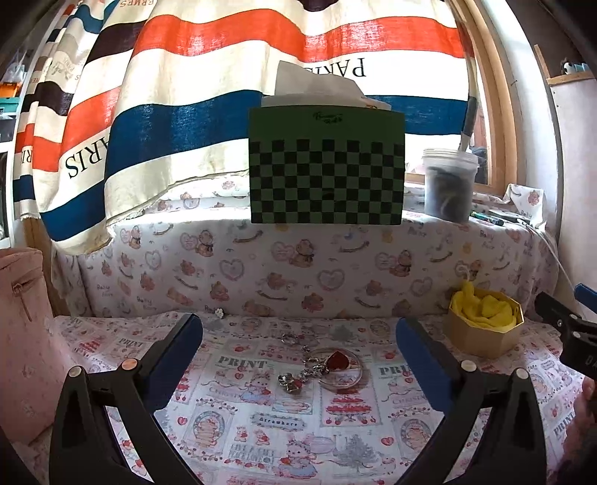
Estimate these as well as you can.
**What's the range from the camera to pixel <149, 102>?**
The range from the camera to pixel <149, 102> is 6.6 inches.

**How long would a straight line from pixel <149, 102> to pixel <191, 427> be?**
Taking depth into account, pixel <149, 102> and pixel <191, 427> are 12.4 inches apart.

**How far off is pixel <325, 441> from pixel <194, 331>?**
Measured point to point, pixel <194, 331> and pixel <325, 441> are 5.4 inches apart.

**What's the camera depth reading for pixel <191, 427>?**
Pixel <191, 427> is at a depth of 5.3 inches.

**What is the distance between the camera and pixel <194, 331>?**
In this image, the depth of pixel <194, 331> is roughly 3.7 inches.

**What's the camera depth reading for pixel <163, 150>?**
Judging by eye, pixel <163, 150> is 8.3 inches from the camera.

